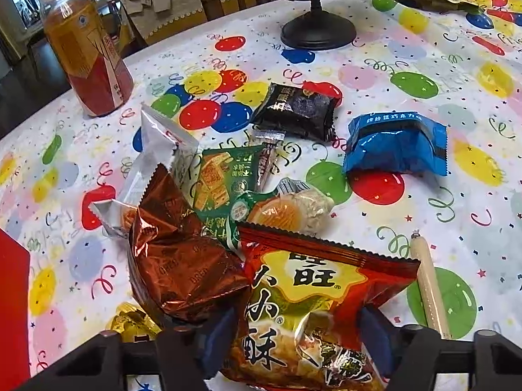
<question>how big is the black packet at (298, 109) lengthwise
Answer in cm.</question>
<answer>6.4 cm.</answer>
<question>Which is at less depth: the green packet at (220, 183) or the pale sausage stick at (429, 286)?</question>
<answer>The pale sausage stick is closer to the camera.</answer>
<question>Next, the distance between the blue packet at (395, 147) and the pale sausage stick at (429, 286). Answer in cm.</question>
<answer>Straight line: 10.2 cm.</answer>
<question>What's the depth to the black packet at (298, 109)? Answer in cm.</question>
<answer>I'd estimate 27.1 cm.</answer>
